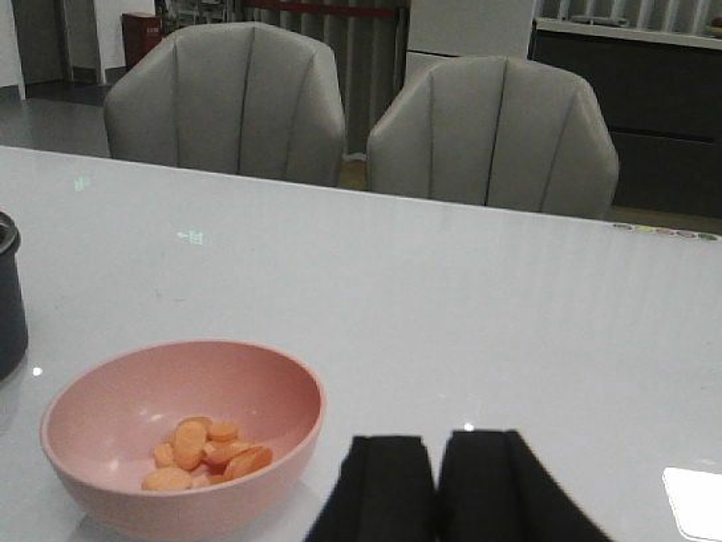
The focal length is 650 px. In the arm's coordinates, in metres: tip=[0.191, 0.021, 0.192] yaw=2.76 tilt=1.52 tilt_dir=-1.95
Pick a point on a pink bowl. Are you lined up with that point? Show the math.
Pink bowl: pixel (104, 424)
Spot straight below the gripper: below the image
Offset right in the image ≈ -0.167 m
Offset up in the image ≈ 0.198 m
Image right, in the arm's axes = (cos(yaw), sin(yaw)) = (cos(2.76), sin(2.76)) = (-0.928, 0.372)
Image up, in the arm's axes = (-sin(yaw), cos(yaw)) = (-0.372, -0.928)
Move = offset right × image right + offset up × image up = -0.167 × (-0.928, 0.372) + 0.198 × (-0.372, -0.928) = (0.081, -0.246) m
New position = tip + move = (0.191, 0.021) + (0.081, -0.246) = (0.272, -0.225) m
Distance to move = √(0.081² + (-0.246)²) = 0.259 m
Lined up (within 0.02 m)? 0.259 ≥ 0.02, so no
